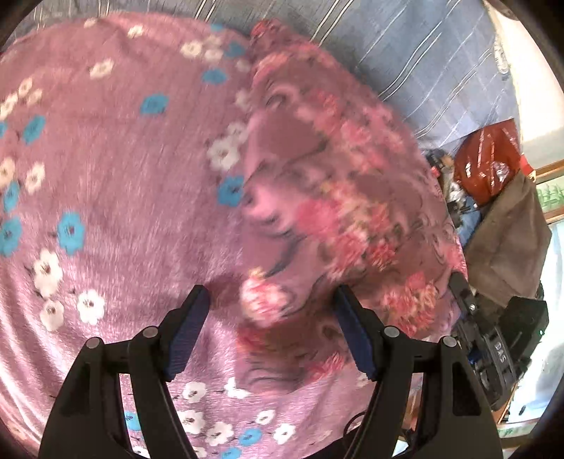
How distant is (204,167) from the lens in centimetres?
12.2

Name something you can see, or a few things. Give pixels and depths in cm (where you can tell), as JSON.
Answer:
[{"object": "blanket", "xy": [105, 176], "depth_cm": 8.9}, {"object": "red plastic bag", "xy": [488, 159]}]

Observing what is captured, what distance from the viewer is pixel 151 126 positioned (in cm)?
10.7

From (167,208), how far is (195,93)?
0.299ft

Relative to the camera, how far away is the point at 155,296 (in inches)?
3.71

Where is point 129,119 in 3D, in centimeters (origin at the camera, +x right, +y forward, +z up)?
(-9.0, 10.0, 7.1)

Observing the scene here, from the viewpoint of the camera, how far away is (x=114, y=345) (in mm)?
60

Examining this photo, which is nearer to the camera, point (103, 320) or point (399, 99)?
point (103, 320)

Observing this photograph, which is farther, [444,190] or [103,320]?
[444,190]

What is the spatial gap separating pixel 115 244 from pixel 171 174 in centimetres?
4.9

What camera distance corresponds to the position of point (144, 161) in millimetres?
103

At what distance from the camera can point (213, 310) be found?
0.359 ft

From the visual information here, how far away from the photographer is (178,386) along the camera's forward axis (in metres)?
0.093

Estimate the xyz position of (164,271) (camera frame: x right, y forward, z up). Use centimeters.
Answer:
(-5.5, 10.0, -1.9)

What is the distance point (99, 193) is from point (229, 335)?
4.15 inches

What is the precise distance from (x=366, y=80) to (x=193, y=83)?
27.3 cm

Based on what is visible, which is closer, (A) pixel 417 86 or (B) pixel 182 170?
(B) pixel 182 170

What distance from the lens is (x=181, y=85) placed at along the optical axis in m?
0.122
